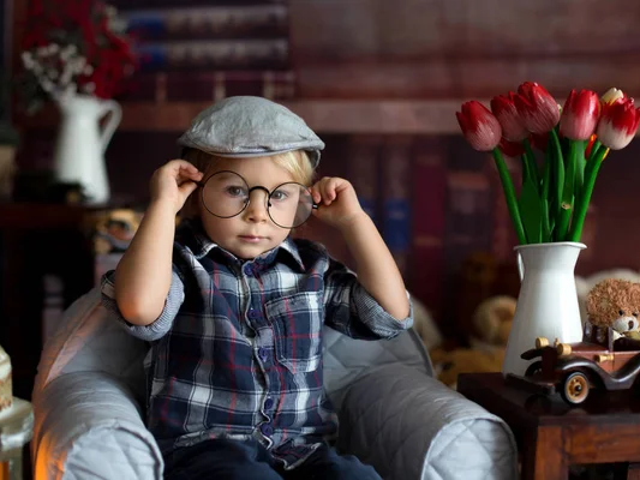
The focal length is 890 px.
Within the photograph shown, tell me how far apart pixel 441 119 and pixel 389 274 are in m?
1.32

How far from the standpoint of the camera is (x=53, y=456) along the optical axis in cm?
122

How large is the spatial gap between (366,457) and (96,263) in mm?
909

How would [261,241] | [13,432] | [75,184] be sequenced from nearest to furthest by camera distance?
[13,432]
[261,241]
[75,184]

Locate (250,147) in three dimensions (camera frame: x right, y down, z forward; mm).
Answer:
(-110, -148, 1402)

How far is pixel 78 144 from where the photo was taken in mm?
2508

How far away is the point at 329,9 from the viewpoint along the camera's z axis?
8.84ft

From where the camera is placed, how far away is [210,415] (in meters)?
1.41

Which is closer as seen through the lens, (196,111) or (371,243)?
(371,243)

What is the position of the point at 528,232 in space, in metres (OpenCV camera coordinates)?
(0.37, -0.01, 1.55)

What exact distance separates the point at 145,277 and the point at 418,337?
0.57m

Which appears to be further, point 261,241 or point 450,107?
point 450,107

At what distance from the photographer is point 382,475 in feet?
4.75

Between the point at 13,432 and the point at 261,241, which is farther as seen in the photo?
the point at 261,241

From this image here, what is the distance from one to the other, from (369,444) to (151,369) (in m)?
0.39

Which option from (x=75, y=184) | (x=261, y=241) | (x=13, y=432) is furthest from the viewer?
(x=75, y=184)

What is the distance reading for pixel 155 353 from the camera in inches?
58.5

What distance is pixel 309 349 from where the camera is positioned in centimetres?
150

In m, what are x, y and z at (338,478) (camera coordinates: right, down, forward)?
(0.03, 0.35, 1.32)

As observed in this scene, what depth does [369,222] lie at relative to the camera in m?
1.50

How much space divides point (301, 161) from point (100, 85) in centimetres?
122

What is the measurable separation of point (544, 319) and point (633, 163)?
4.72 feet

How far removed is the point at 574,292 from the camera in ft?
5.01
